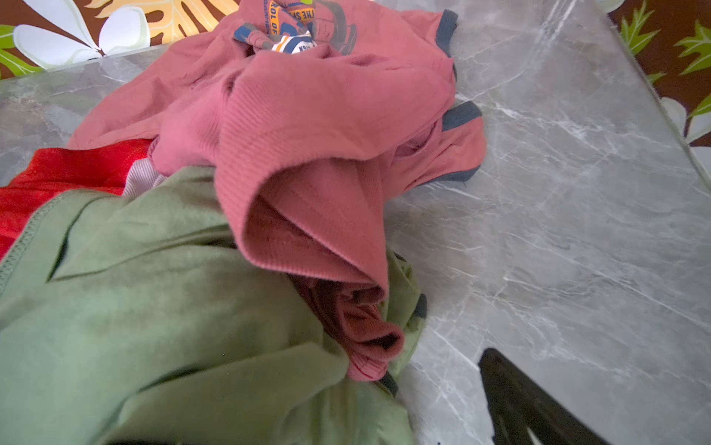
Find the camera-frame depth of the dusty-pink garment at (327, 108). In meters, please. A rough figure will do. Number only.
0.11
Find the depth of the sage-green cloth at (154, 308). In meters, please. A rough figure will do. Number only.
0.08
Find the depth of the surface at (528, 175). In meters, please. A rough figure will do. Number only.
0.23
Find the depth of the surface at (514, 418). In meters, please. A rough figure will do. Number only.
0.08
